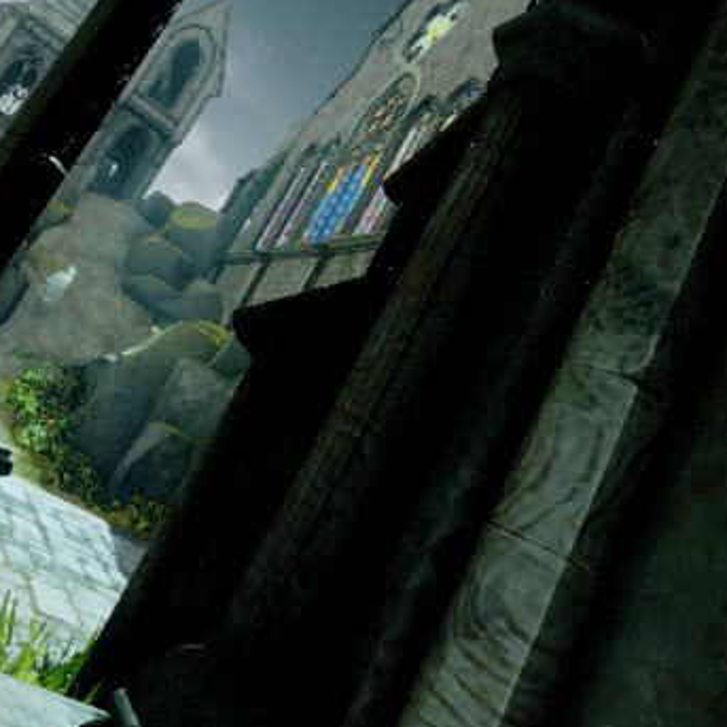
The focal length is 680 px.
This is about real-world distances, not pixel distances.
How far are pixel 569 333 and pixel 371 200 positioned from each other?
25.0 meters

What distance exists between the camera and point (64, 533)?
9.80 metres

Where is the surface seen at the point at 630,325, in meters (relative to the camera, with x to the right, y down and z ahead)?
(0.48, -0.08, 1.36)

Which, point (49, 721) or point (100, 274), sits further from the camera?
point (100, 274)

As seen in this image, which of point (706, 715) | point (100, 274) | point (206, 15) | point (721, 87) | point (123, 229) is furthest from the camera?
point (206, 15)

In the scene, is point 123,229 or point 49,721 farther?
point 123,229

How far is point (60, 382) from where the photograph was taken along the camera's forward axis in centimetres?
1985

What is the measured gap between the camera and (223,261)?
3314 centimetres

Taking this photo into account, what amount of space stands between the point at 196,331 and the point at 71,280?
796 centimetres

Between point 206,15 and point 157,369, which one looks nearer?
point 157,369

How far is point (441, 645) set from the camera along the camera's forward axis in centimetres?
130

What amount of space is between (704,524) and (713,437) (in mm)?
155

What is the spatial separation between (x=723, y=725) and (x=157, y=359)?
19148 mm

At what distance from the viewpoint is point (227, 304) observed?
29.8 meters

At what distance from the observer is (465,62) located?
83.4 feet

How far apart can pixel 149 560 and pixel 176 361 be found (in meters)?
17.5

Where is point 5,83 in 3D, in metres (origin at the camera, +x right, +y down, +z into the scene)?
(-22.67, -17.78, 38.46)

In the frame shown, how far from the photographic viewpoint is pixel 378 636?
1.54 meters

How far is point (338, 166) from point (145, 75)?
14.9m

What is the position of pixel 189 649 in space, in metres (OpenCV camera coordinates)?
(-0.41, 0.65, 1.59)

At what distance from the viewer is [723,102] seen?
147 centimetres

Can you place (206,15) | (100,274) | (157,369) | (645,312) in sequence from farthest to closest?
(206,15) → (100,274) → (157,369) → (645,312)

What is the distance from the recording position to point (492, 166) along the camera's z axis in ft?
5.86
